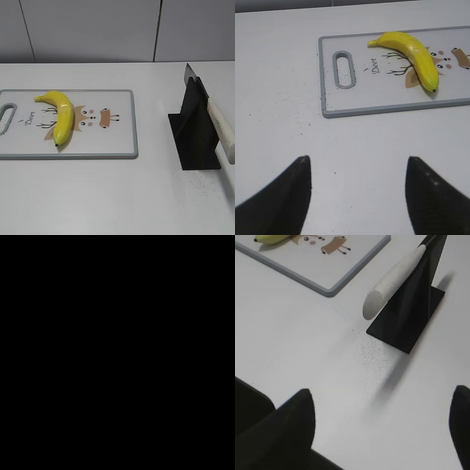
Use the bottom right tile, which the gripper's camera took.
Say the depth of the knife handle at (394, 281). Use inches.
10.9 in.
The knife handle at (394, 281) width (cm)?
2.1 cm
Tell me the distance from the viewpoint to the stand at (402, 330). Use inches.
Roughly 16.6 in.
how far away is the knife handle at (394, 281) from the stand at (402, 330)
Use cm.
About 15.0 cm, straight-line.
